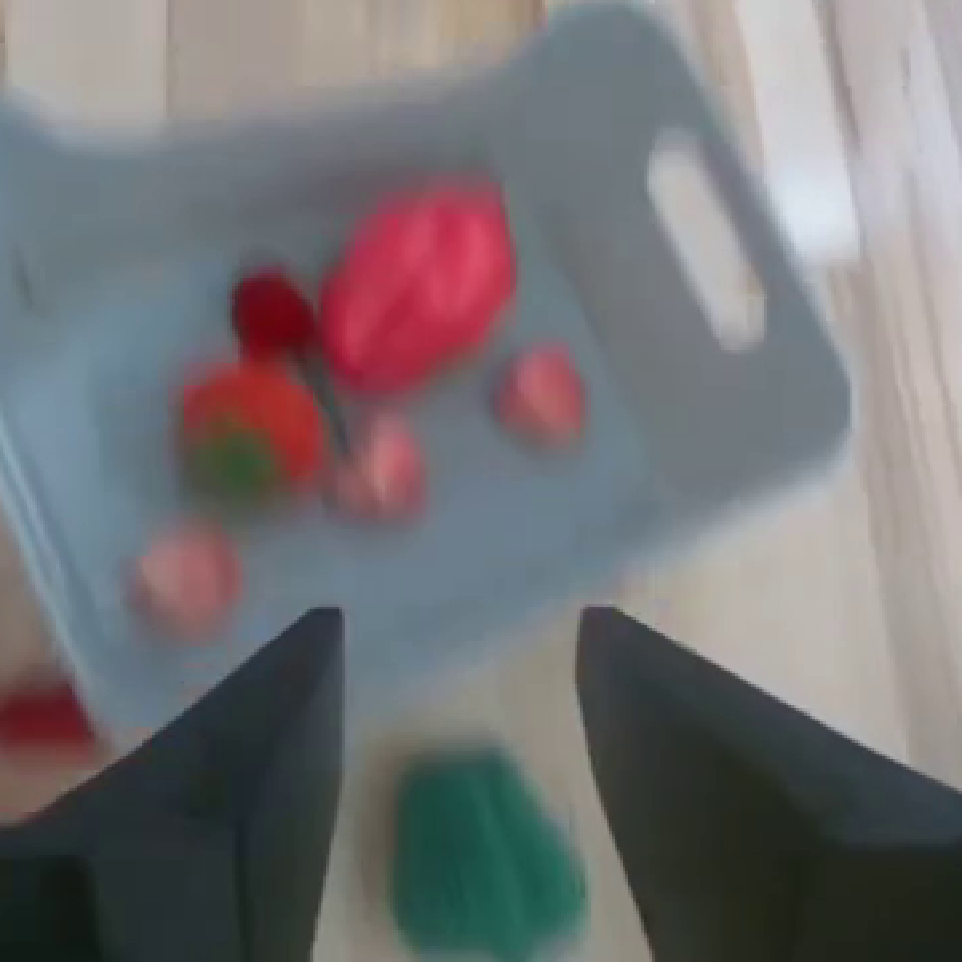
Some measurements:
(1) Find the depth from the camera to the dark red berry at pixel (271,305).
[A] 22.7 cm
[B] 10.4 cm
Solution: A
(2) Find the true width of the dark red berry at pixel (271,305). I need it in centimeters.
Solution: 2.0 cm
